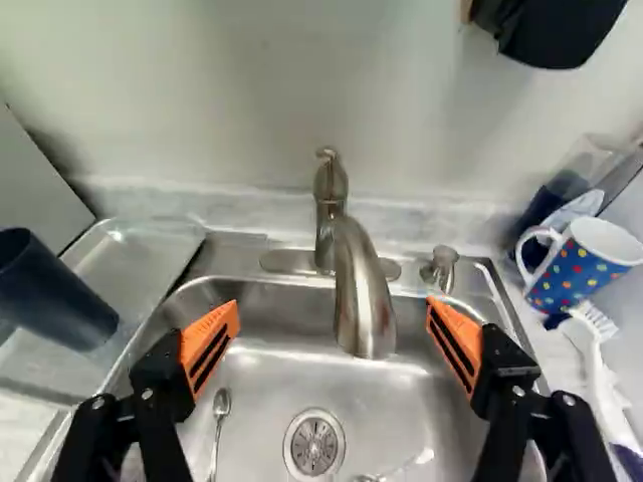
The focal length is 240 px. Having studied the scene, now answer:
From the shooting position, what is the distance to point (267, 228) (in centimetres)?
50.3

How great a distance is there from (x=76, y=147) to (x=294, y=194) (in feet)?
1.377

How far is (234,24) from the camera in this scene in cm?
29.5

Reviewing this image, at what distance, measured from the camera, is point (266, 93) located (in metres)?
0.349

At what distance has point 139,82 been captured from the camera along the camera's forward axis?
353mm

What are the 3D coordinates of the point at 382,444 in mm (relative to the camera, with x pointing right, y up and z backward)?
(95, -358, -439)

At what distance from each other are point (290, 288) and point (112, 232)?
0.403 m

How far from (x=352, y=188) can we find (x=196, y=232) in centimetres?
31.9

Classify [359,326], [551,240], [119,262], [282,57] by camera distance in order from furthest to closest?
[119,262]
[551,240]
[282,57]
[359,326]

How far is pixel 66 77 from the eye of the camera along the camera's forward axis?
0.352 m

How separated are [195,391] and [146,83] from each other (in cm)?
44.4

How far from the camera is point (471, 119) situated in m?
0.348

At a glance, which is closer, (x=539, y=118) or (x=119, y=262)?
(x=539, y=118)

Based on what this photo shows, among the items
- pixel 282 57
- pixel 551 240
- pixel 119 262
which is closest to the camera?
pixel 282 57

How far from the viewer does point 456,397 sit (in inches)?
17.30

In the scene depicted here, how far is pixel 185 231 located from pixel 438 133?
0.494 m

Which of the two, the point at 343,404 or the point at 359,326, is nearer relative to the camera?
the point at 359,326

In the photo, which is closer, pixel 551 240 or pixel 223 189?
pixel 551 240

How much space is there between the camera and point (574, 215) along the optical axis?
1.096 feet

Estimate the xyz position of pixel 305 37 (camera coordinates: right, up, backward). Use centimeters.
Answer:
(-3.1, 26.6, -29.9)

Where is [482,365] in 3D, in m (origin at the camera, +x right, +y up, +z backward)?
(0.073, -0.055, -0.115)

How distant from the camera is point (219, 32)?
302 mm

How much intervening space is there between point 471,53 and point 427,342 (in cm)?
46.4
